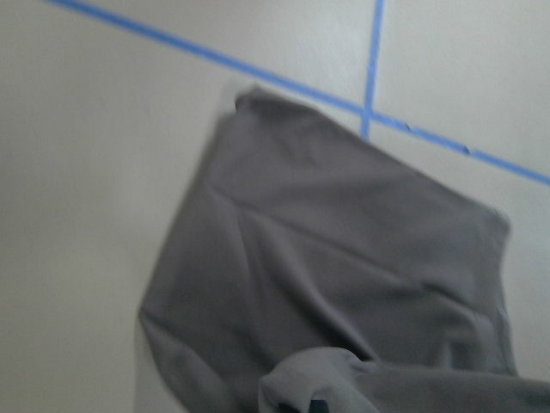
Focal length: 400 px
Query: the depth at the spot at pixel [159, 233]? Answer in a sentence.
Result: From the viewpoint of this photo, the spot at pixel [159, 233] is 31.4 cm away.
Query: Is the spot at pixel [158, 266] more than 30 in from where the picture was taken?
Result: nope
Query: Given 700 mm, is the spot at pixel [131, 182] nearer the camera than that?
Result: yep
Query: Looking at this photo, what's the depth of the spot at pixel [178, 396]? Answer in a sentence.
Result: Along the camera's viewing axis, the spot at pixel [178, 396] is 29.7 cm out.
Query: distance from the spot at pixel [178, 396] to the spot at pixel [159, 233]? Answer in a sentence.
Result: The spot at pixel [178, 396] and the spot at pixel [159, 233] are 12.3 cm apart.
